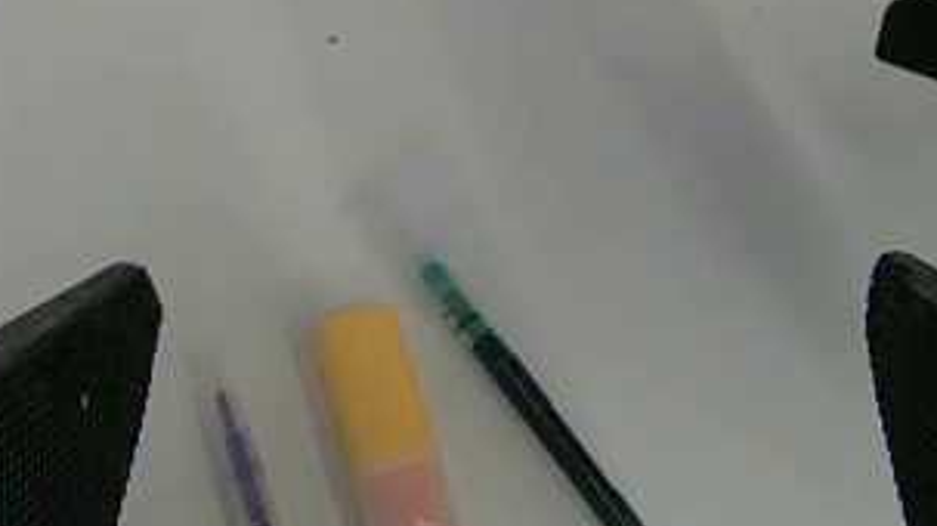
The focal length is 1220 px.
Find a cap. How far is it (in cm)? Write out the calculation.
Position in the image: (363, 348)
Edges: (349, 306), (392, 458)
Span in pixels = sqrt((392 - 349)^2 + (458 - 306)^2) = 158 px
Actual span ≈ 4.2 cm
Distance = focal length * actual span / span in pixels = 1220 * 4.2 / 158 = 32.4 cm
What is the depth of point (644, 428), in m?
0.360
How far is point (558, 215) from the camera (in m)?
0.388
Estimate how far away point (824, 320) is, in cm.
40.2
